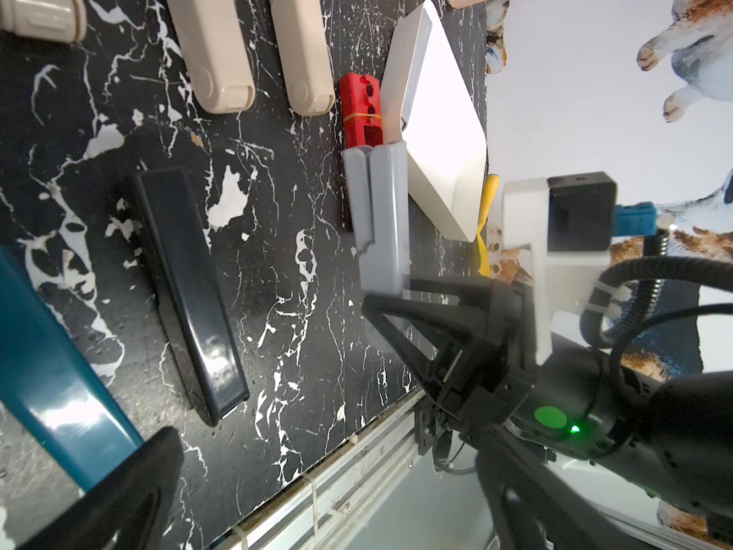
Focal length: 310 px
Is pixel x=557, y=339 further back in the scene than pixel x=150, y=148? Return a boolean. true
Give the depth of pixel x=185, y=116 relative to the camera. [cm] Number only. 17.5
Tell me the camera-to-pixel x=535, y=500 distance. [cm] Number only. 8.2
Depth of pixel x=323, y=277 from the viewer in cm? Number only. 28.2
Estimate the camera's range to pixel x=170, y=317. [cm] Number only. 15.4
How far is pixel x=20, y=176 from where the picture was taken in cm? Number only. 11.7
